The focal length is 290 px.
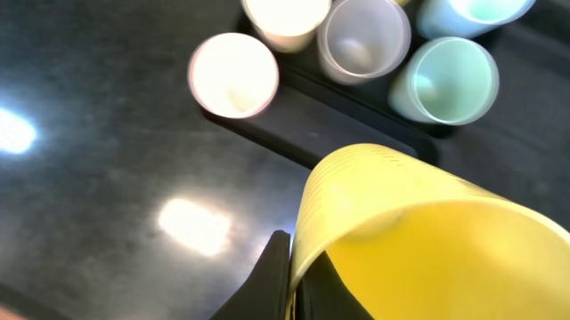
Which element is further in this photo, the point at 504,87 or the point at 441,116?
the point at 504,87

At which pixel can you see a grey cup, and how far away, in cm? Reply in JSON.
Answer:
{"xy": [364, 37], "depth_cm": 30.7}

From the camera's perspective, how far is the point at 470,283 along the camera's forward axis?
11.2 cm

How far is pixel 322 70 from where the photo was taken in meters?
0.33

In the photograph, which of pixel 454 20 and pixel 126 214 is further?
pixel 126 214

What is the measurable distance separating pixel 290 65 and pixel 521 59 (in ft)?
0.95

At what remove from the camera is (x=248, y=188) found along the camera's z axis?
0.35 metres

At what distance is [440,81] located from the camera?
307mm

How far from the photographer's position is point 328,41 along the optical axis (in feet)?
1.00

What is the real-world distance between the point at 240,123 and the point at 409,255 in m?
0.26

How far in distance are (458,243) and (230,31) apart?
33.1cm

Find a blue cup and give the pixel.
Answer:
[471, 9]

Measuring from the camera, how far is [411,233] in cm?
13.8

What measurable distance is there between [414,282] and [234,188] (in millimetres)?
251

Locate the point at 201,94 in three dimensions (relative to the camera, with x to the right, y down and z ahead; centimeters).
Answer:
(-7.1, -6.1, 26.6)

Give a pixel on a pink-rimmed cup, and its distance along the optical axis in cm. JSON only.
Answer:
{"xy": [233, 76], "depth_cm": 29.1}

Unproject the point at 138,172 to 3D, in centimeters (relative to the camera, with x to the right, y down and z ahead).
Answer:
(-17.0, 1.4, 34.8)

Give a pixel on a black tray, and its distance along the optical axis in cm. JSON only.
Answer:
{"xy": [351, 134], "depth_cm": 35.1}

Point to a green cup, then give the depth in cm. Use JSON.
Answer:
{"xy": [445, 80], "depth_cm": 30.2}

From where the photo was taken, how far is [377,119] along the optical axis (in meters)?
0.35

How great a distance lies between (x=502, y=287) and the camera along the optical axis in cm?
10.2

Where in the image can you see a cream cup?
(285,13)

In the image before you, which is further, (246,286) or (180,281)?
(180,281)
